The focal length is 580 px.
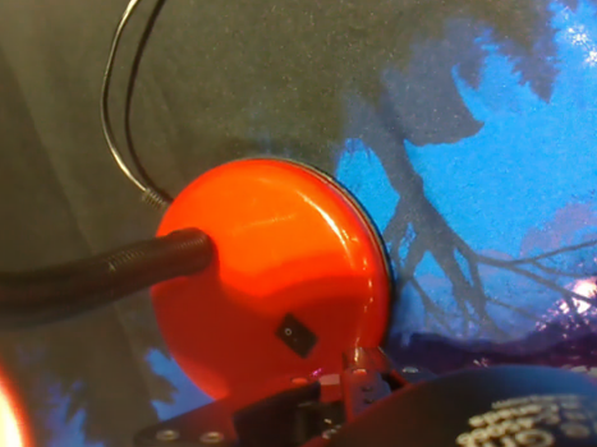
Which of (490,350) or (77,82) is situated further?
(77,82)

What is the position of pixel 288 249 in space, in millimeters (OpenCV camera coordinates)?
(-5, 13, 292)

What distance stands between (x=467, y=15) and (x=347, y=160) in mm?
86

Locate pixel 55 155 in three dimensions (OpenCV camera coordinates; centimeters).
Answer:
(-16.4, -4.6, 38.4)

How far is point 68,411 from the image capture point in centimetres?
40.6

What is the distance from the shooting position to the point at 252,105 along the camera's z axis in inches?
12.54

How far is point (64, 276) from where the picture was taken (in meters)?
0.222

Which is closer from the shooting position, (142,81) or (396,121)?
(396,121)

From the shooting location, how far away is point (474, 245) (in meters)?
0.276

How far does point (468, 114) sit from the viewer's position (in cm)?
27.1

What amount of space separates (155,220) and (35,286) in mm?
148

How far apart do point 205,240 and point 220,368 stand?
0.072m

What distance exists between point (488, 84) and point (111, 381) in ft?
0.969

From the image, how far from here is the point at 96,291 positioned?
233mm

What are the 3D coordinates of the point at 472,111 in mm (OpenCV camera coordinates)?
(79, -51, 270)

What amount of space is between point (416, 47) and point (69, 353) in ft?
0.993

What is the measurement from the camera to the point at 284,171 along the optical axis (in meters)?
0.296

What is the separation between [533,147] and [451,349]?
102mm

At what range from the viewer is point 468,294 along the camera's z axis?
28.0cm

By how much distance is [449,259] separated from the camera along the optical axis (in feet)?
0.925

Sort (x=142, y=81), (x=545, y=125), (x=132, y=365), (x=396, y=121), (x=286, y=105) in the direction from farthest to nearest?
(x=132, y=365), (x=142, y=81), (x=286, y=105), (x=396, y=121), (x=545, y=125)

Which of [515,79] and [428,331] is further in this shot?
[428,331]

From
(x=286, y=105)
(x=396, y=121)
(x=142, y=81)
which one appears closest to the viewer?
(x=396, y=121)
